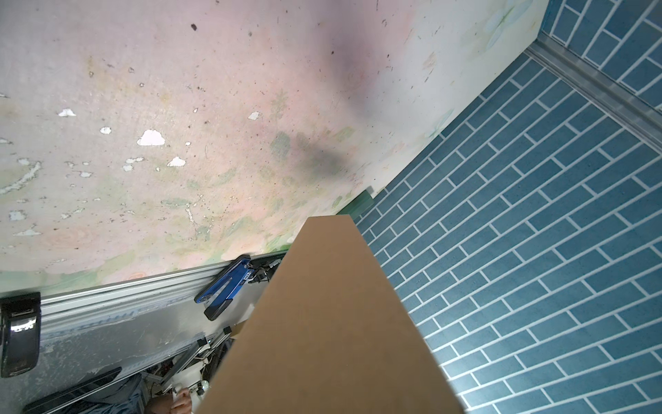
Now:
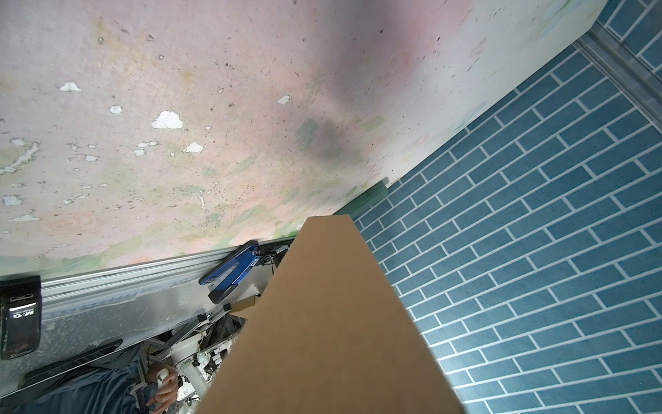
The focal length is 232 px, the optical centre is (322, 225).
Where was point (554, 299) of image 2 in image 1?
[546, 289]
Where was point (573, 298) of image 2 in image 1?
[563, 287]
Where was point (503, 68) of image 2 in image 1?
[460, 77]
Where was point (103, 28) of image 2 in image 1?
[93, 65]
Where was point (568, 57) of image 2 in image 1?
[523, 64]
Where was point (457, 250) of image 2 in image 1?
[447, 251]
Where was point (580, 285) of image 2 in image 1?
[568, 272]
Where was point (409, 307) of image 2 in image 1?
[407, 313]
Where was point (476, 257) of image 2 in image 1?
[465, 256]
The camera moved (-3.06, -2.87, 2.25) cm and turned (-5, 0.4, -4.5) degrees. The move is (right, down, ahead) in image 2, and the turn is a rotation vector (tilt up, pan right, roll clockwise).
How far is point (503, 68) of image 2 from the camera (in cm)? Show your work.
In image 1: (460, 77)
Lens distortion: small, but non-square pixels can throw off triangulation
Depth by eye ≈ 41.9 cm
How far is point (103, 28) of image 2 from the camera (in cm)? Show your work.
In image 1: (93, 65)
Lens distortion: small, but non-square pixels can throw off triangulation
Depth by eye ≈ 12.4 cm
